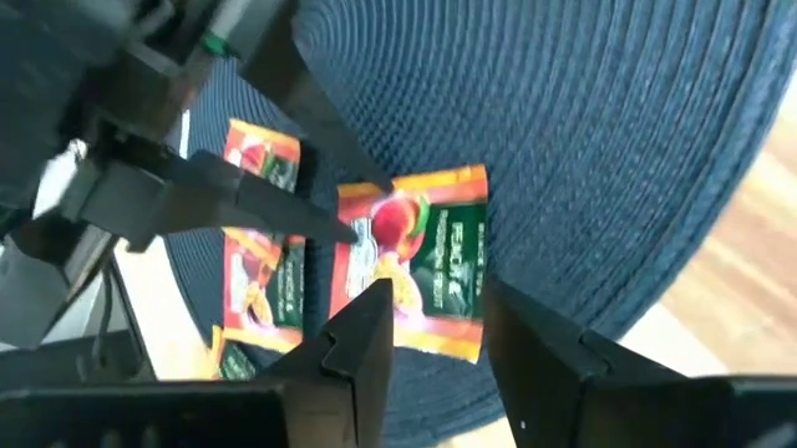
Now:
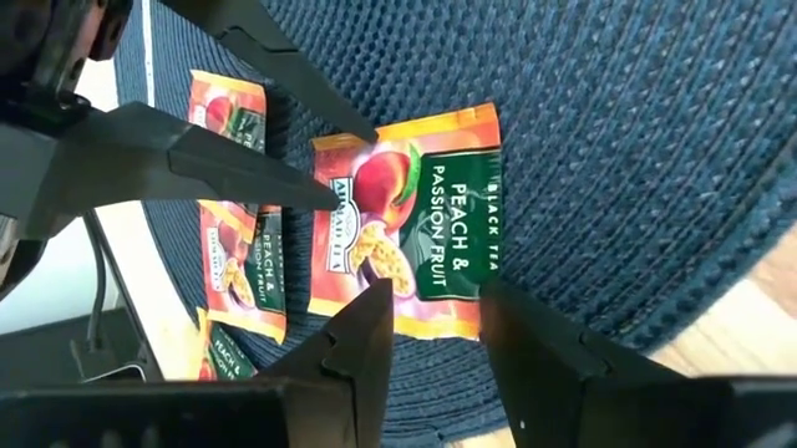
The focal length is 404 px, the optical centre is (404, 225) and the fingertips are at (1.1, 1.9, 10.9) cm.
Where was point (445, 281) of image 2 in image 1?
[442, 302]
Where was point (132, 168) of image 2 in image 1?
[209, 203]
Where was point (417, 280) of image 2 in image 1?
[423, 301]
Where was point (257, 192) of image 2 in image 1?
[296, 225]
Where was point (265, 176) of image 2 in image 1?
[304, 213]
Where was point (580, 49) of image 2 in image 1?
[549, 137]
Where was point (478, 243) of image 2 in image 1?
[469, 272]
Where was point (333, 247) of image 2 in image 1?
[351, 275]
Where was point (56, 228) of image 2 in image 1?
[146, 246]
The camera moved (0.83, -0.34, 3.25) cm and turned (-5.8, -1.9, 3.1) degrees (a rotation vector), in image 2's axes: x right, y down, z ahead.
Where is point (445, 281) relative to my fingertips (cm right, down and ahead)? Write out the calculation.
Match in image 1: (442, 302)
Lens distortion: small
Corrected for the turn = (442, 302) rotated by (5.8, 1.9, -3.1) degrees = (458, 258)
Disparity in y = 258 - 281 = -23 px
Pixels from centre = 258 - 225 = 33 px
Depth = (focal length * move down - pixels from centre * move ahead) / disparity = (404 * (-0.34) - 33 * 3.25) / (-23) = (-137.36 - 107.25) / (-23) = -244.61 / (-23) = 10.6 cm
Right of the camera = (x - centre x) * depth / focal length = (445 - 404) * 10.6 / 404 = 1.1 cm
Down from the camera = (y - centre y) * depth / focal length = (281 - 225) * 10.6 / 404 = 1.5 cm
From the fingertips = (right, down, depth) - fingertips = (1.1, 1.5, 10.6) - (1.1, 1.9, 10.9) = (0.0, -0.4, -0.3) cm
Between the fingers? yes
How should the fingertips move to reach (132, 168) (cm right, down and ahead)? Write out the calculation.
Match in image 1: (209, 203)
Lens distortion: small
Corrected for the turn = (209, 203) rotated by (5.8, 1.9, -3.1) degrees = (222, 173)
Disparity in x = 222 - 132 = 90 px
Pixels from centre = 222 - 404 = -182 px
Depth = (focal length * move right - pixels from centre * move ahead) / disparity = (404 * 0.83 - (-182) * 3.25) / 90 = (335.32 - (-591.5)) / 90 = 926.82 / 90 = 10.3 cm
Right of the camera = (x - centre x) * depth / focal length = (132 - 404) * 10.3 / 404 = -6.9 cm
Down from the camera = (y - centre y) * depth / focal length = (168 - 225) * 10.3 / 404 = -1.5 cm
From the fingertips = (right, down, depth) - fingertips = (-6.9, -1.5, 10.3) - (1.1, 1.9, 10.9) = (-8.0, -3.4, -0.6) cm
Between the fingers? no
